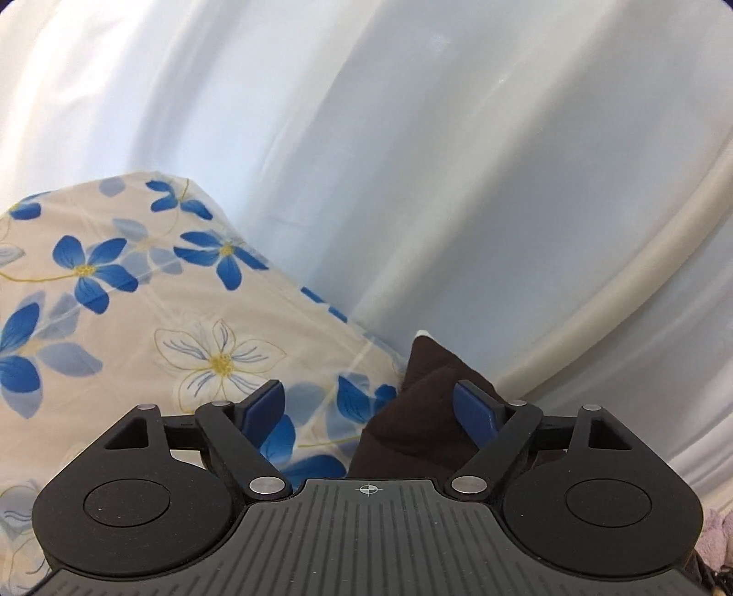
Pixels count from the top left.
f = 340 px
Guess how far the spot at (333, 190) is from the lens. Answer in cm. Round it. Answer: 40
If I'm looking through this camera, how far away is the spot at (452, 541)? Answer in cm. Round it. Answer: 4
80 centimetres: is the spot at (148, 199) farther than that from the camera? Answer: no
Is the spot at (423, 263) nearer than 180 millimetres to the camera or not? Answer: no
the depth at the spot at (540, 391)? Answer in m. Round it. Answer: 0.46
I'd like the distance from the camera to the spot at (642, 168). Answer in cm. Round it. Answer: 28
